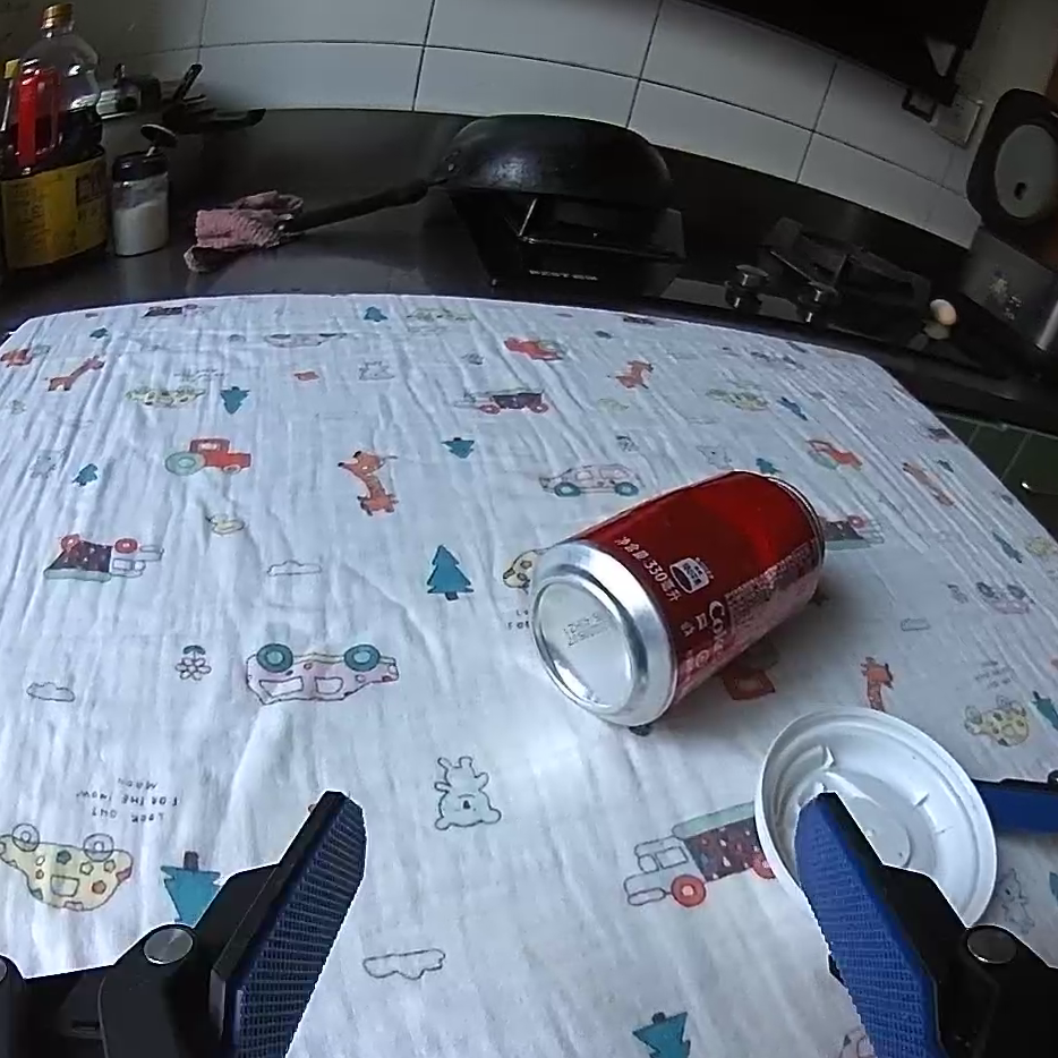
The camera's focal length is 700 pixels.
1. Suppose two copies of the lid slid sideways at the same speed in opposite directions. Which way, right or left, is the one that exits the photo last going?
left
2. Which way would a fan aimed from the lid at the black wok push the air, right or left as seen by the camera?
left
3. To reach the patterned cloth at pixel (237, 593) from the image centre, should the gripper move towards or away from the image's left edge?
towards
